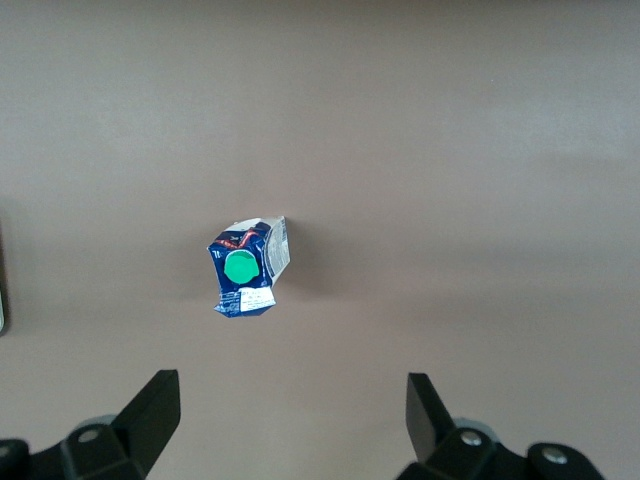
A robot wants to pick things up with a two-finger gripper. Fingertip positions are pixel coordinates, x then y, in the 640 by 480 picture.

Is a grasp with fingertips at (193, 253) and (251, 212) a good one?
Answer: No

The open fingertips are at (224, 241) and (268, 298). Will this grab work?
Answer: No

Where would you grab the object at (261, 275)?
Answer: [[215, 277], [279, 264]]

